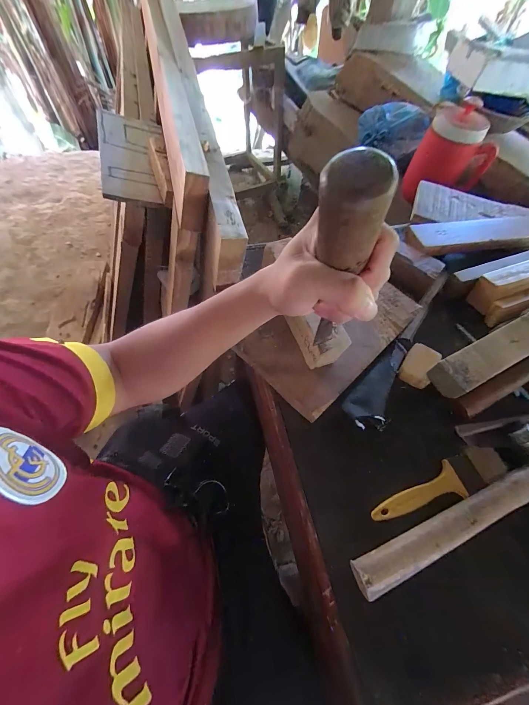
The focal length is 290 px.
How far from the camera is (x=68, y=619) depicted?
0.180 meters

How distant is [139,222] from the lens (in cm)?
63.0

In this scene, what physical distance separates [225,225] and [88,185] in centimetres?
199.2

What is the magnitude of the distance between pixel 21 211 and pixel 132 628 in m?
2.134

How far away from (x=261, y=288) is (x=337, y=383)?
0.211 meters

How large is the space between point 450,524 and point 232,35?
78.58 inches

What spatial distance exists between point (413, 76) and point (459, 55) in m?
0.353

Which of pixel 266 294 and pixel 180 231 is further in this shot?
pixel 180 231

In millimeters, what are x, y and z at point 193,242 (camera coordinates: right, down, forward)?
(-120, -186, 483)

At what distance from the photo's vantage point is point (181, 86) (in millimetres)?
587

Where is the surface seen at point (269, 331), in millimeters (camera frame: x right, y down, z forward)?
(7, -30, 416)

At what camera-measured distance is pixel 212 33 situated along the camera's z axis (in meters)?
1.339

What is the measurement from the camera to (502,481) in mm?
332

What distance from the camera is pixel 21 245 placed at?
1.457m

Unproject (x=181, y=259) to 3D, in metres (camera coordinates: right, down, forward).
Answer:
(-0.148, -0.165, 0.509)

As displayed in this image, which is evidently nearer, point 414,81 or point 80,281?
point 414,81

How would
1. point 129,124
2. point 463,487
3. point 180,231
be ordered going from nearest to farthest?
point 463,487 → point 180,231 → point 129,124

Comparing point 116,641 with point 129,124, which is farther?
point 129,124

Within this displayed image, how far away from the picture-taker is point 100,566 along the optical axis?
0.726 feet

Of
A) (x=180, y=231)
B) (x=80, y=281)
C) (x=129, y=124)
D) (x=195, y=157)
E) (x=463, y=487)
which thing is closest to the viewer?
(x=463, y=487)

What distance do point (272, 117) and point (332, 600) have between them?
6.400 ft

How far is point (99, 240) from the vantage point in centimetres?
151.7

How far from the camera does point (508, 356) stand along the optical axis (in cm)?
36.1
